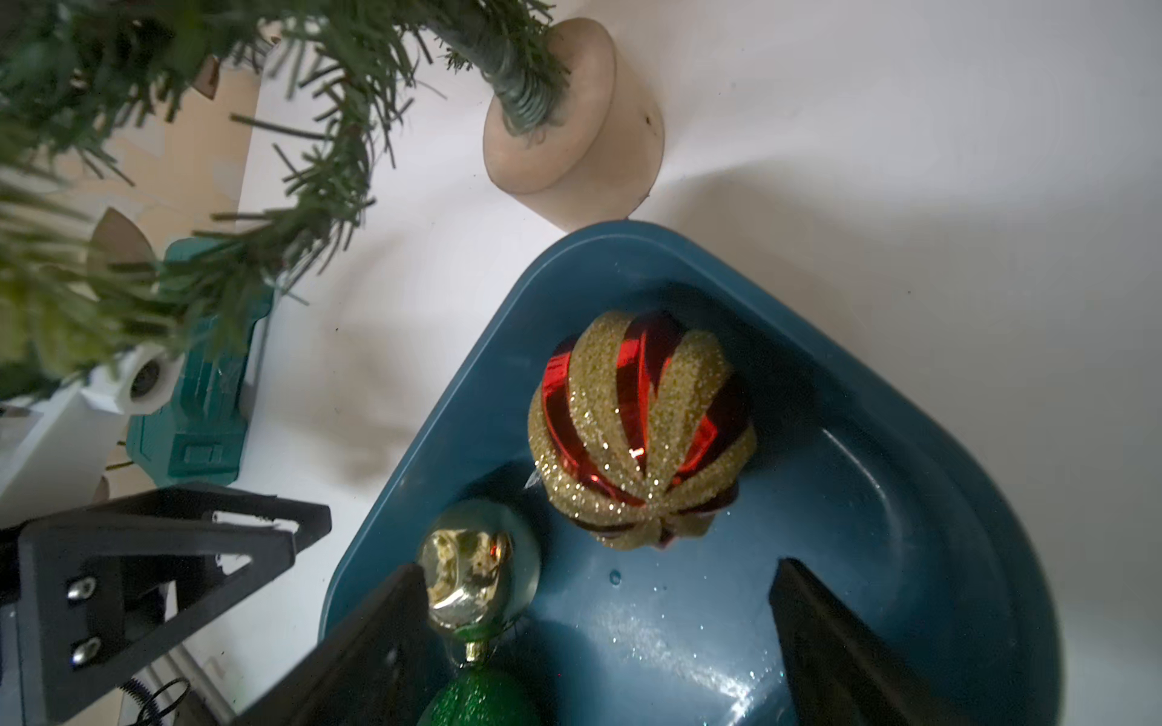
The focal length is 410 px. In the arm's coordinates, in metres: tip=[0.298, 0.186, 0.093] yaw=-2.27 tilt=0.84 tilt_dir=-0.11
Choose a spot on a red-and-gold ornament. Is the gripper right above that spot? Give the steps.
Red-and-gold ornament: at (639, 412)
Where the gripper would land: (654, 554)
Error right in the picture ≈ 0.004 m
Error up in the picture ≈ 0.040 m
Picture right, in the arm's axes = (cos(yaw), sin(yaw)) = (cos(-2.27), sin(-2.27)) = (-0.644, -0.765)
Picture up, in the arm's axes = (-sin(yaw), cos(yaw)) = (0.765, -0.644)
Move = error right × picture right + error up × picture up = 0.004 × (-0.644, -0.765) + 0.040 × (0.765, -0.644) = (0.028, -0.029) m
New position = tip + move = (0.298, 0.186) + (0.028, -0.029) = (0.326, 0.157) m
Length of the move = √(0.028² + (-0.029)²) = 0.040 m
Lined up (within 0.02 m)? 0.040 ≥ 0.02, so no
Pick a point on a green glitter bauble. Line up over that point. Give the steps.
Green glitter bauble: at (482, 699)
Where the gripper would land: (654, 554)
Error right in the picture ≈ -0.093 m
Error up in the picture ≈ -0.070 m
Picture right, in the arm's axes = (cos(yaw), sin(yaw)) = (cos(-2.27), sin(-2.27)) = (-0.644, -0.765)
Picture up, in the arm's axes = (-sin(yaw), cos(yaw)) = (0.765, -0.644)
Move = error right × picture right + error up × picture up = -0.093 × (-0.644, -0.765) + (-0.070) × (0.765, -0.644) = (0.006, 0.116) m
New position = tip + move = (0.298, 0.186) + (0.006, 0.116) = (0.304, 0.302) m
Length of the move = √(0.006² + 0.116²) = 0.116 m
Lined up before moving (within 0.02 m)? 0.116 ≥ 0.02, so no
